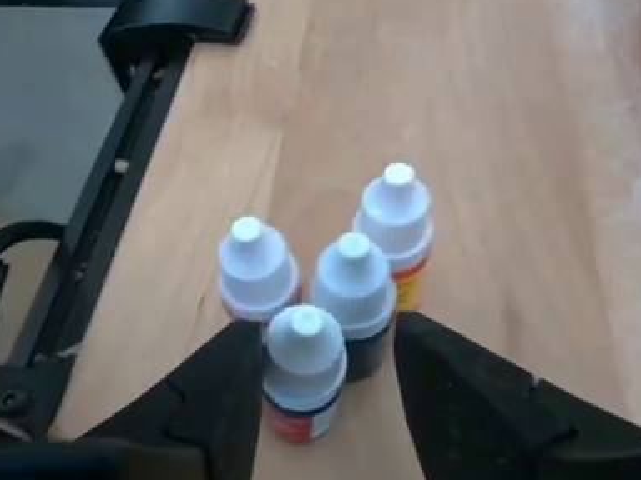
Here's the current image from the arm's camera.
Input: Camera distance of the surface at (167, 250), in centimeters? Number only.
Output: 16.0
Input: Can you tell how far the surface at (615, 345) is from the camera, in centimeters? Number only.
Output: 14.0
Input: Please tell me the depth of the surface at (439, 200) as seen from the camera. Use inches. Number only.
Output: 6.6
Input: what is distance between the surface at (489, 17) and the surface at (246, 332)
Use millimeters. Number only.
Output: 178
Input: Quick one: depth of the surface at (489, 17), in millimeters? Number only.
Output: 215
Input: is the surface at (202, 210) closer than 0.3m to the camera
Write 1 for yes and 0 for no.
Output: 1
